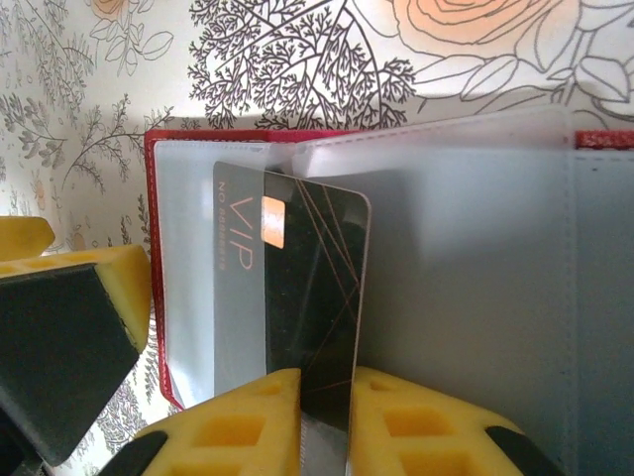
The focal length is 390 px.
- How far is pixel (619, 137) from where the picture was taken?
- 6.0 cm
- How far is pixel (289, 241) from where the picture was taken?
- 9.2 cm
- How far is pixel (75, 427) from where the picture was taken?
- 11.3 cm
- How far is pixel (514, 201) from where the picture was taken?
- 6.8 cm
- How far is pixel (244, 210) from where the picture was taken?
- 10.3 cm
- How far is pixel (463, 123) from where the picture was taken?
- 7.3 cm
